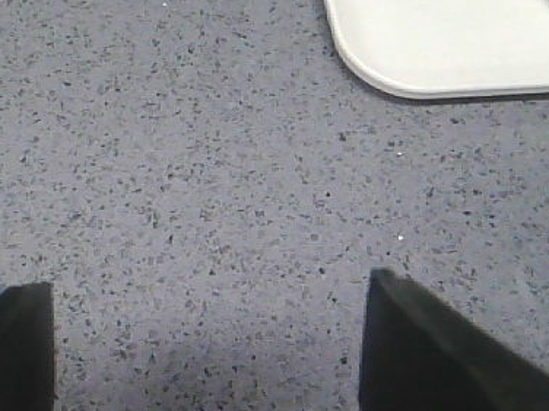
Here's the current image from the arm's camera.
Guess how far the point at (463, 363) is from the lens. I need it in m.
0.089
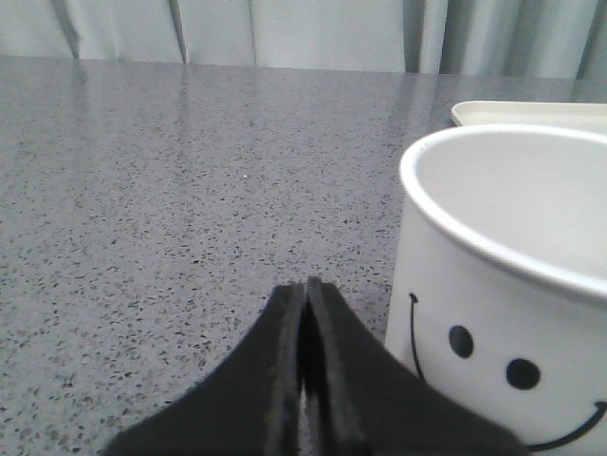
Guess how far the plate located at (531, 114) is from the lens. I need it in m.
0.431
